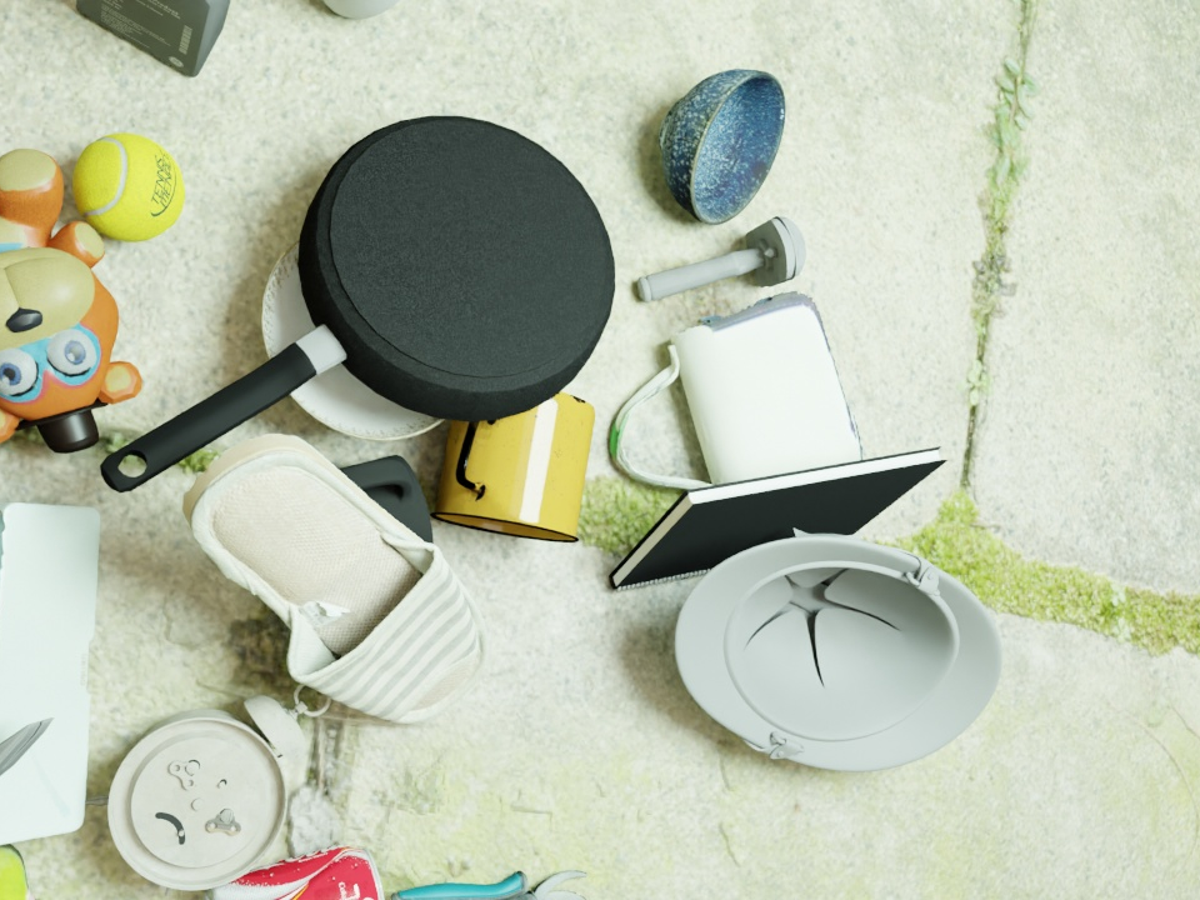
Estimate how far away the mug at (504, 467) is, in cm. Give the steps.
Opposite edges: (442, 467), (587, 467)
Actual size ~ 9.7 cm
Size in pixels = 587 - 442 = 145 px
Focal length ~ 1150 px
Distance = focal length * actual size / size in pixels = 1150 * 9.7 / 145 = 76.9 cm
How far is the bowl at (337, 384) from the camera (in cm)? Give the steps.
Opposite edges: (280, 257), (428, 432)
Actual size ~ 15.0 cm
Size in pixels = sqrt((428 - 280)**2 + (432 - 257)**2) = 229 px
Distance = focal length * actual size / size in pixels = 1150 * 15.0 / 229 = 75.3 cm
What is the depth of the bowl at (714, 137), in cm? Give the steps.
Opposite edges: (723, 71), (723, 222)
Actual size ~ 11.3 cm
Size in pixels = 222 - 71 = 151 px
Distance = focal length * actual size / size in pixels = 1150 * 11.3 / 151 = 86.1 cm
